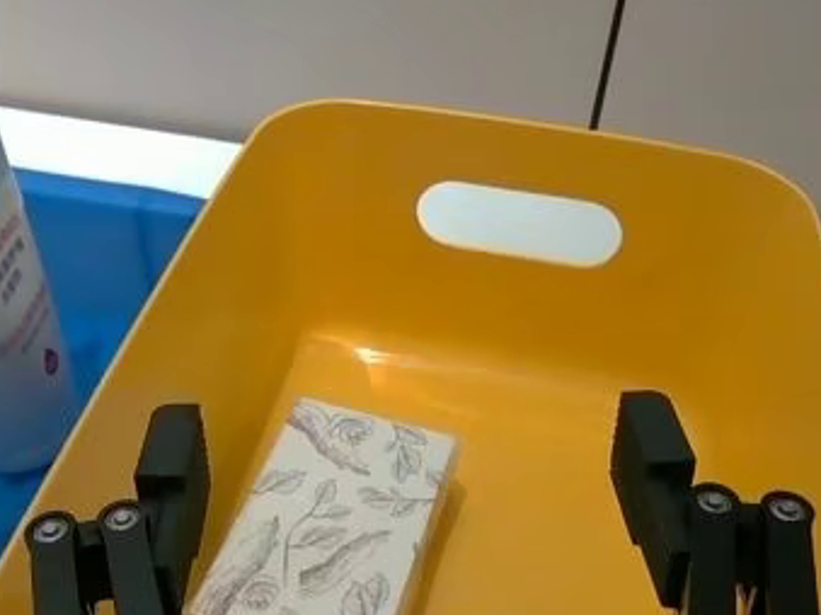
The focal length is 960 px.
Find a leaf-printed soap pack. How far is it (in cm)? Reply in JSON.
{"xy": [325, 548], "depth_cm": 31.5}
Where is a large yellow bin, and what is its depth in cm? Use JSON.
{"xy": [308, 286], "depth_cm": 39.9}
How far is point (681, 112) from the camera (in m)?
0.48
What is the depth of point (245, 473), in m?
0.36
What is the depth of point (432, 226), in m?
0.51
